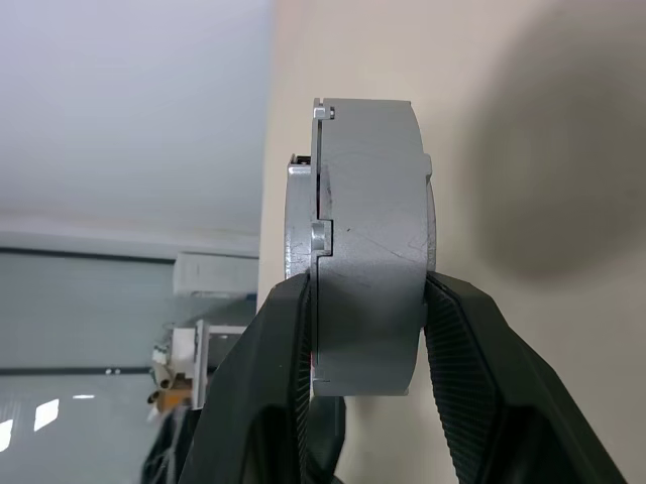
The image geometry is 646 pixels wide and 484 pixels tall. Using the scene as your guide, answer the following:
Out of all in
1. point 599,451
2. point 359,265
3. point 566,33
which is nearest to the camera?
point 599,451

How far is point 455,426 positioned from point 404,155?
0.199 ft

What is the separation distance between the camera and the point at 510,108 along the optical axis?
171mm

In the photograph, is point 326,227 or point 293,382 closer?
point 293,382

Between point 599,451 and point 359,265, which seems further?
point 359,265

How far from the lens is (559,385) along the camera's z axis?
63mm

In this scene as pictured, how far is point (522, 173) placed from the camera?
6.44 inches

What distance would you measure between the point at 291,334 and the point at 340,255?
25 mm

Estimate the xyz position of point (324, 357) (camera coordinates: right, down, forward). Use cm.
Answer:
(0.2, 2.8, 9.5)

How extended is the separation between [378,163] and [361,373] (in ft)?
0.17

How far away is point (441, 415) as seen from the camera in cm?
8.2

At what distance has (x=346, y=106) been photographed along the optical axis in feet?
0.35

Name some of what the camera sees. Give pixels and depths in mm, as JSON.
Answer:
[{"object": "housing", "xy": [368, 253], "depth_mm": 88}]

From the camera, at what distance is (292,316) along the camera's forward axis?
0.07 metres

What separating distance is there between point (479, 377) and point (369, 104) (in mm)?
75

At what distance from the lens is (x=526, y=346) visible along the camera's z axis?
6.7 centimetres

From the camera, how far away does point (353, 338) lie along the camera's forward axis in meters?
0.09

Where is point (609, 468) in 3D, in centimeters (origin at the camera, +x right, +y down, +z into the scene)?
(4.1, 3.2, 5.5)
